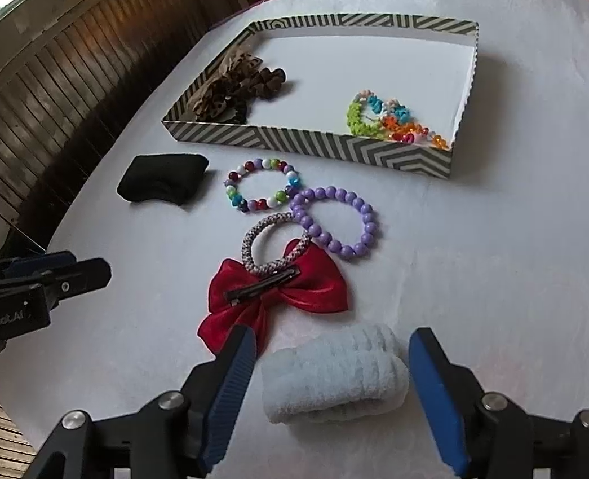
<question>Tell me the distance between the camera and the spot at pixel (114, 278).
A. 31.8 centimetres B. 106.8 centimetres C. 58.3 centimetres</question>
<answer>A. 31.8 centimetres</answer>
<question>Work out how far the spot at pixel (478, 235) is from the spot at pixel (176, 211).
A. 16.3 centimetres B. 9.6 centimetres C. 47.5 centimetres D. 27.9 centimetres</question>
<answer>D. 27.9 centimetres</answer>
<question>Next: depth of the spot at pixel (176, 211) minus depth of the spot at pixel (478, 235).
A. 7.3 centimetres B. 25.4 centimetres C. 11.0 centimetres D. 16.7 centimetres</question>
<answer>C. 11.0 centimetres</answer>
